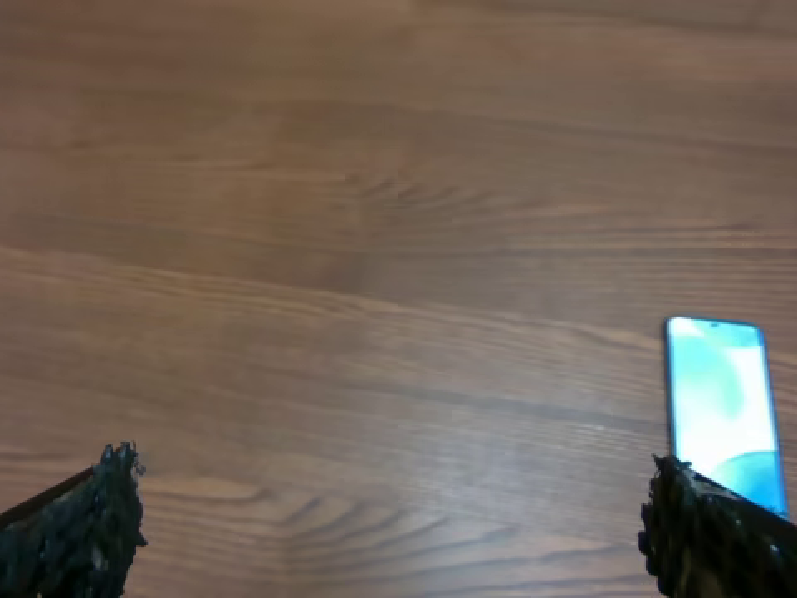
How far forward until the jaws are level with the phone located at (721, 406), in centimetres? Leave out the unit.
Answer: 26.2
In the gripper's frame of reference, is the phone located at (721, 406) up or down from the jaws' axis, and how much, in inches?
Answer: down by 7.1
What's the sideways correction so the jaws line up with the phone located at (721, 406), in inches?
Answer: right by 9.7
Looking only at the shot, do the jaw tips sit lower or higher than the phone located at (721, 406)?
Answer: lower
